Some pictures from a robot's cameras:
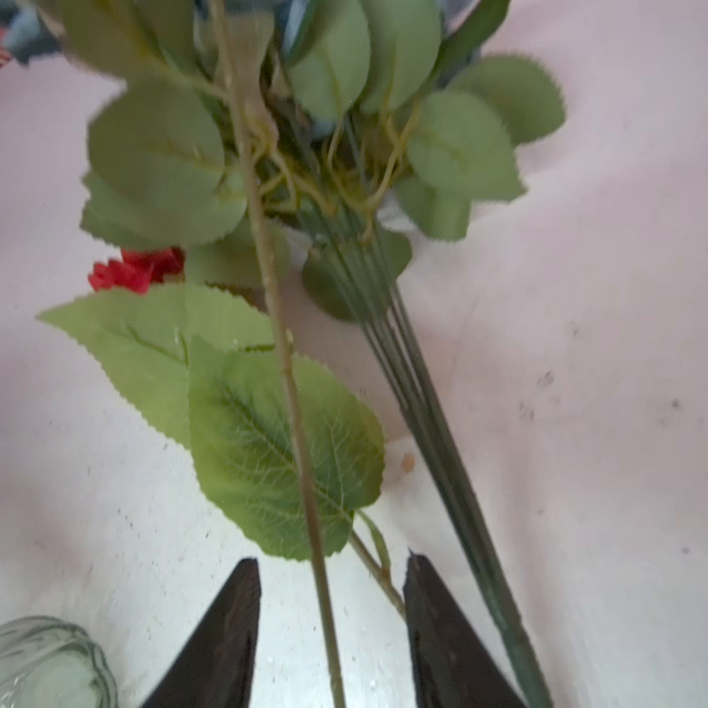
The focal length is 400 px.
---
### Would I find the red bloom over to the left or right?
Left.

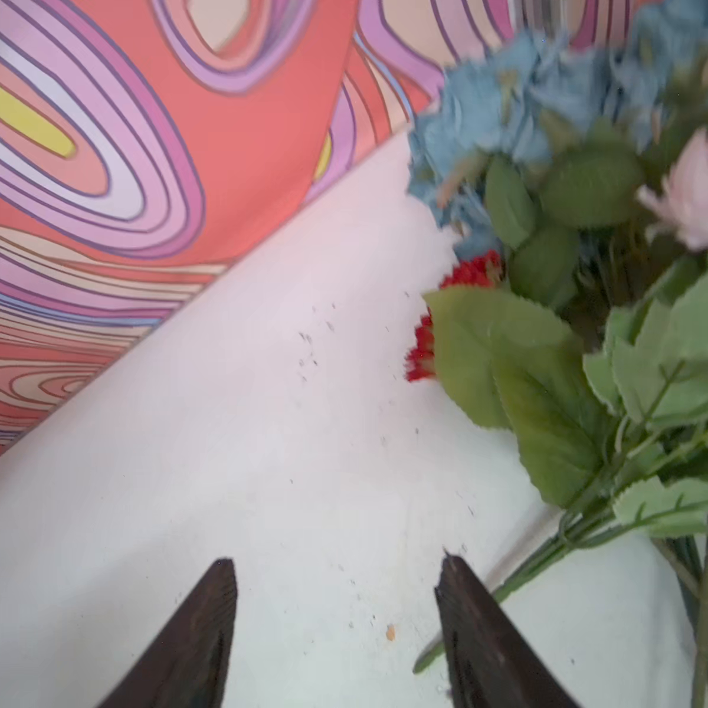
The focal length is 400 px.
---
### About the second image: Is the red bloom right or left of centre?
Right.

